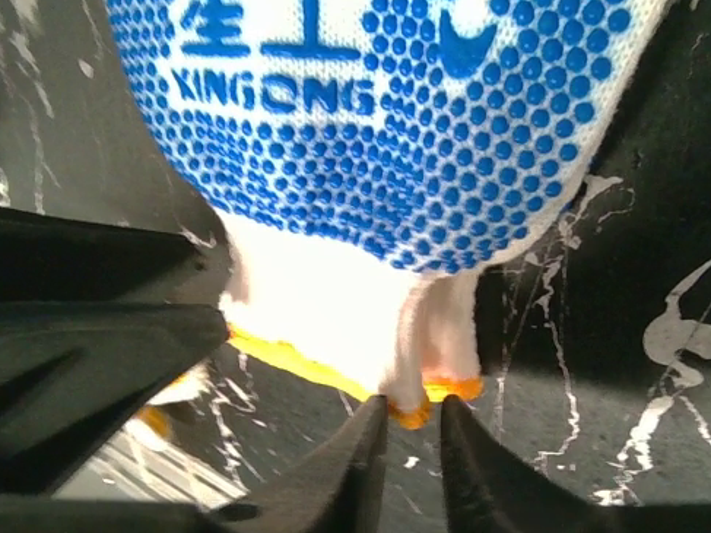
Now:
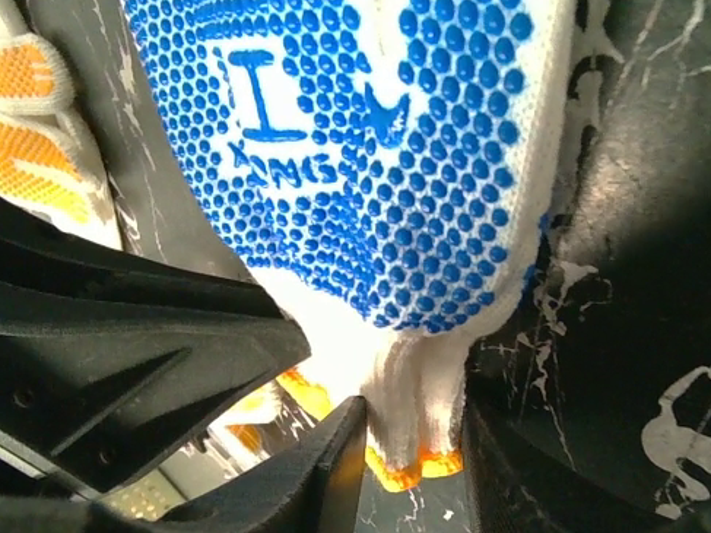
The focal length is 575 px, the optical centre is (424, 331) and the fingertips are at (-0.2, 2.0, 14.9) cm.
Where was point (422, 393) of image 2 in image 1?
[430, 331]
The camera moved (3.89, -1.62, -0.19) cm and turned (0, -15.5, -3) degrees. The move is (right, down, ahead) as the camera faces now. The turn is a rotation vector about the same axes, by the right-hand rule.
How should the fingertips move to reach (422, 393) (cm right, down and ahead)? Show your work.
In image 1: (430, 331)
Lens distortion: small
Without the rotation = (430, 331) rotated by (0, 15.5, 3) degrees = (590, 336)
Parallax in x = 590 - 422 = 168 px
Pixels from centre = 590 - 424 = 166 px
Depth = (focal length * move right - pixels from centre * move ahead) / parallax = (575 * 3.89 - 166 * (-0.19)) / 168 = (2236.75 - (-31.54)) / 168 = 2268.29 / 168 = 13.5 cm
Right of the camera = (x - centre x) * depth / focal length = (422 - 424) * 13.5 / 575 = 0.0 cm
Down from the camera = (y - centre y) * depth / focal length = (393 - 331) * 13.5 / 575 = 1.5 cm
From the fingertips = (right, down, depth) - fingertips = (0.0, 1.5, 13.5) - (-0.2, 2.0, 14.9) = (0.2, -0.5, -1.4) cm
Would the fingertips close on that exact spot? maybe
